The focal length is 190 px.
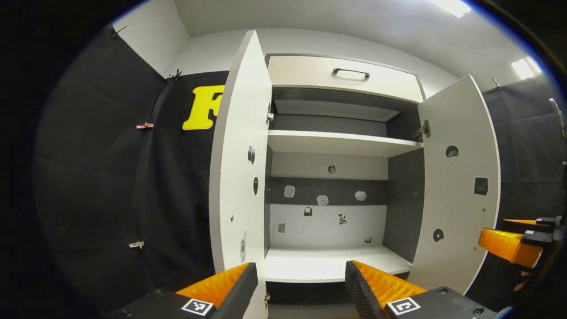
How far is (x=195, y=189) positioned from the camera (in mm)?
824

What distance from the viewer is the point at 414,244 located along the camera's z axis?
414mm

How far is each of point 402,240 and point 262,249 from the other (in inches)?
20.09

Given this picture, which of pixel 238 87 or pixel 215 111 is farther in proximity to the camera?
pixel 215 111

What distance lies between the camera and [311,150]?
2.310 ft

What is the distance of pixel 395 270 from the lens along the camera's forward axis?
0.384 m

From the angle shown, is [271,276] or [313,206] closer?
[271,276]

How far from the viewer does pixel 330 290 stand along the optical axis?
498mm

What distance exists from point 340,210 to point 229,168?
615mm

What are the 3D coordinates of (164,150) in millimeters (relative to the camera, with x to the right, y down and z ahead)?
(-651, -76, 844)

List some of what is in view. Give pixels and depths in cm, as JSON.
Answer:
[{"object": "cabinet doors", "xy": [237, 187], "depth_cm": 25.4}]

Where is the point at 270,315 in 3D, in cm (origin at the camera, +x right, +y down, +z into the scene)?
(-5.9, 54.8, 36.9)

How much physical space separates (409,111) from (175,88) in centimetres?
124.7

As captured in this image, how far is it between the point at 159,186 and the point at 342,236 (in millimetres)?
961

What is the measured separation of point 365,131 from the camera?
0.752m

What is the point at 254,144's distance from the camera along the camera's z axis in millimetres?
344

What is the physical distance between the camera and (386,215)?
67.8 cm

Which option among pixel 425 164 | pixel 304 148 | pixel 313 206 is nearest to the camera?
pixel 425 164
